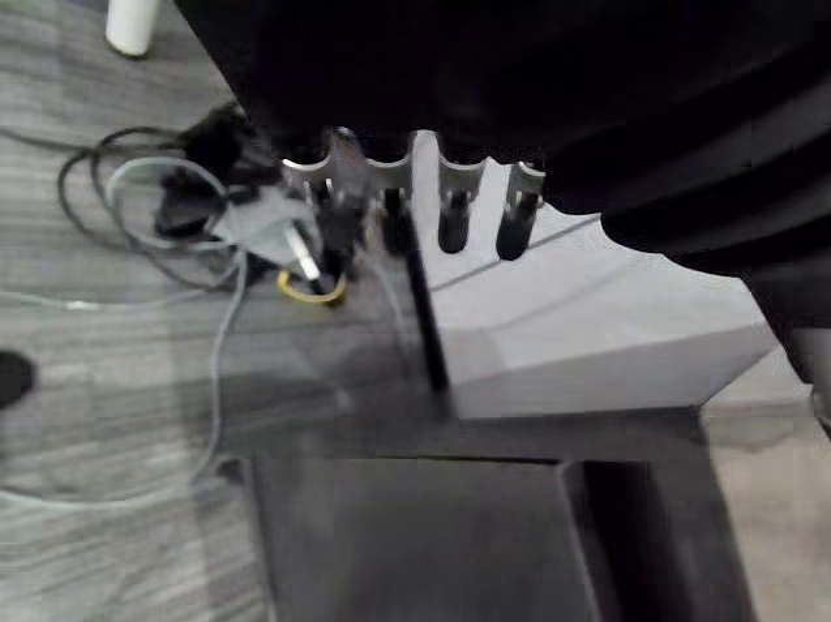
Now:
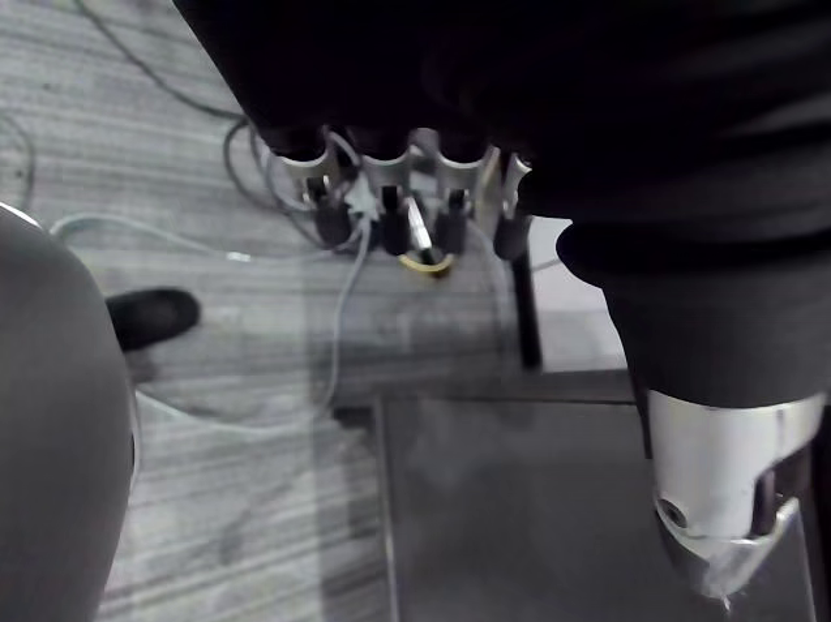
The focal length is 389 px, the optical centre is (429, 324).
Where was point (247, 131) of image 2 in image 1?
[86, 163]
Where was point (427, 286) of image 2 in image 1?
[319, 317]
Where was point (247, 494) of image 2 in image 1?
[115, 579]
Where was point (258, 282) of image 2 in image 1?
[111, 332]
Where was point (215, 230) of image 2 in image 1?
[51, 278]
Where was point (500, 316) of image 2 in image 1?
[402, 340]
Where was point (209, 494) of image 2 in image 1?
[66, 587]
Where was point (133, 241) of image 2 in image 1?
out of view
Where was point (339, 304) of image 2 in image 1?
[216, 347]
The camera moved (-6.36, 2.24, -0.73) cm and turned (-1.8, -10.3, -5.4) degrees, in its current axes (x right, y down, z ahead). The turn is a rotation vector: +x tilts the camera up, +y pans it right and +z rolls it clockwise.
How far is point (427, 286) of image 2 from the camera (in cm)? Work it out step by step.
Match in image 1: (319, 317)
Lens distortion: small
Without the rotation = (319, 317) rotated by (1.8, 10.3, 5.4) degrees = (393, 298)
Parallax in x = 393 − 427 = -34 px
Pixels from centre = 393 − 429 = -36 px
Depth = (focal length × move right − pixels from centre × move ahead) / parallax = (389 × (-6.36) − (-36) × (-0.73)) / (-34) = (-2474.04 − 26.28) / (-34) = -2500.32 / (-34) = 73.5 cm
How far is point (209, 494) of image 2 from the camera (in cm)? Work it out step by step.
Match in image 1: (66, 587)
Lens distortion: too large to triangulate
Estimated depth ≈ 51.7 cm
